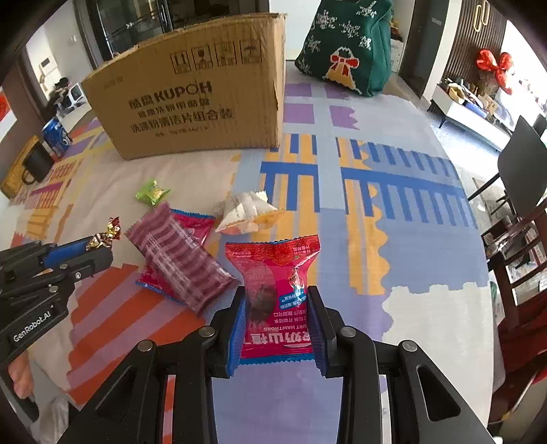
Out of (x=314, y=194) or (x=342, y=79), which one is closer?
(x=314, y=194)

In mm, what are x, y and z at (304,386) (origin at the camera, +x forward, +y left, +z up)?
(126, -20, -112)

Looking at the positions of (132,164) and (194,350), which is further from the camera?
(132,164)

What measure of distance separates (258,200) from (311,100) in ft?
0.789

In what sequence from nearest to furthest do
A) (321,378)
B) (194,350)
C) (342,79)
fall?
(194,350), (321,378), (342,79)

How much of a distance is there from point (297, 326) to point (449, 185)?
0.265m

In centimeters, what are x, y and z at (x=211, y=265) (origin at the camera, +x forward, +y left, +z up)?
(15.2, 4.9, -2.3)

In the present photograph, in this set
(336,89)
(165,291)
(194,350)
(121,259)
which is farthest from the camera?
(336,89)

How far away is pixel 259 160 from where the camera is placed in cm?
22.2

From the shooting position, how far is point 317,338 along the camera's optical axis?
7.8 cm

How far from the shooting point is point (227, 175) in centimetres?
21.4

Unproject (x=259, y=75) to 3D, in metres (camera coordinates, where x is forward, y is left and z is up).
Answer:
(0.142, 0.015, 0.137)

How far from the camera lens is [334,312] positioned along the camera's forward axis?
9.0cm

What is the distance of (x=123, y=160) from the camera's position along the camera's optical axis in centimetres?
24.3

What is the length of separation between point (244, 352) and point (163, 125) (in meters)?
0.235

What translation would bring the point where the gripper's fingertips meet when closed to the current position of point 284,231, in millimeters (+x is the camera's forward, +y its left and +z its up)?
(54, -6, 40)

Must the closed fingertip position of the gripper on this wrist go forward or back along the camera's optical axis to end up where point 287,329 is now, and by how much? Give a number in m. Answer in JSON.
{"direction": "back", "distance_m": 0.027}

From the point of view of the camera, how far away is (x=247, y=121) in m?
0.190

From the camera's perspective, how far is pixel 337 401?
0.118 m

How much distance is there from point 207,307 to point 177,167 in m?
0.169

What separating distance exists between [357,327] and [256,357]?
0.084 meters

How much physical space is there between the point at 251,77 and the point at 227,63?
0.025 meters

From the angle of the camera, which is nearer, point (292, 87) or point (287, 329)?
point (287, 329)

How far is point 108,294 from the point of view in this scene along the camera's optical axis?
0.517 ft

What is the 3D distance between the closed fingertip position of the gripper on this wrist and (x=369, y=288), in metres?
0.081

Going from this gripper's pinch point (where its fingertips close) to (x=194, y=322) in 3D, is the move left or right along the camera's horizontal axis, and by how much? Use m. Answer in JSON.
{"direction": "left", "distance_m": 0.067}

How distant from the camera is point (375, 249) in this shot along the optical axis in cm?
17.3
